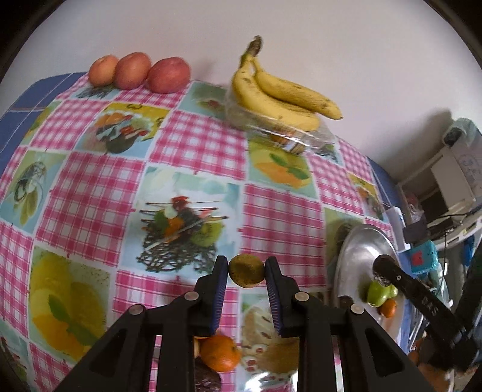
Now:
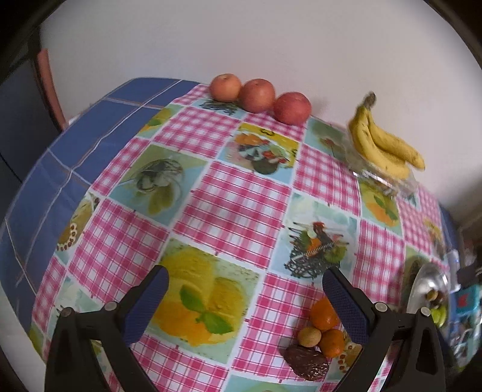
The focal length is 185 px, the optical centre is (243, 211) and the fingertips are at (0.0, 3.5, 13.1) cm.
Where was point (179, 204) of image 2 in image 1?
[40, 208]
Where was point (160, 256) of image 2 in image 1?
[30, 267]
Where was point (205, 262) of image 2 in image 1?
[61, 267]
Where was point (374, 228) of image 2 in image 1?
[269, 192]
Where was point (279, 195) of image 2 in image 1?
[130, 174]
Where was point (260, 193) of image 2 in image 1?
[109, 176]
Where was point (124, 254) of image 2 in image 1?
[10, 271]
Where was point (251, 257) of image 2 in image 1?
[100, 254]
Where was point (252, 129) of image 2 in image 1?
[118, 107]
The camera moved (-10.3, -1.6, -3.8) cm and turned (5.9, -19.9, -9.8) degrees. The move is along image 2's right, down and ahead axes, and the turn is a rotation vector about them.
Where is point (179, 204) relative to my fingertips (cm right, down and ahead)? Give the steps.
In image 1: (40, 208)
Lens distortion: too large to triangulate
Depth by eye ~ 23.2 cm
Right of the camera ~ -8.5 cm
Down from the camera ~ -1.0 cm
Offset = (right, down, depth) - fingertips = (-8.5, -1.0, 23.2) - (0.0, 3.5, 13.1) = (-8.5, -4.5, 10.1) cm
Between the fingers? no
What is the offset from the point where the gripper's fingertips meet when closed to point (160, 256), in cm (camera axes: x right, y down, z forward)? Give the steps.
In image 1: (30, 267)
Lens distortion: too large to triangulate
Depth by eye ~ 19.7 cm
Right of the camera ~ -9.8 cm
Down from the camera ~ 5.2 cm
Offset = (right, down, depth) - fingertips = (-9.8, 5.2, 19.7) - (0.0, 3.5, 13.1) = (-9.8, 1.7, 6.6) cm
Between the fingers? no
